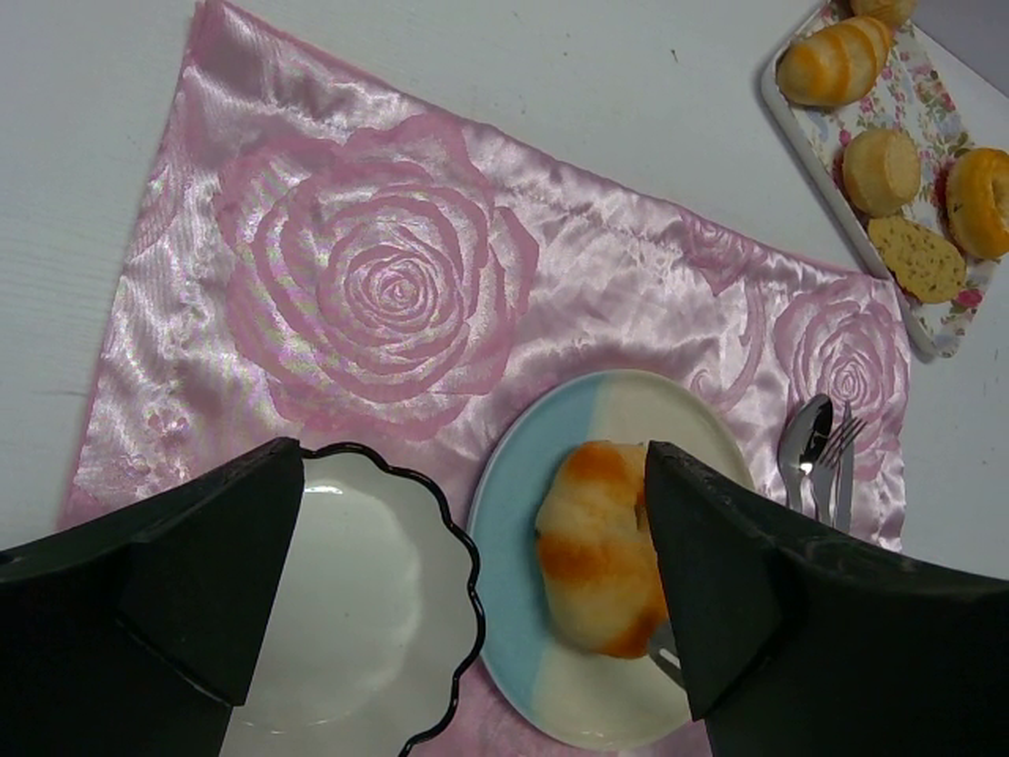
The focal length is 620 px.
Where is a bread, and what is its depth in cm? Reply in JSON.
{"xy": [593, 536], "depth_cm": 30.0}
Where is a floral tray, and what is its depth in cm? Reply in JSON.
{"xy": [908, 98], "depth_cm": 55.3}
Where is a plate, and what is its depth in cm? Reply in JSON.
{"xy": [587, 701], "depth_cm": 33.3}
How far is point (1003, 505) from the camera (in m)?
0.564
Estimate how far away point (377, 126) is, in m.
0.307
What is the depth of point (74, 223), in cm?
24.9
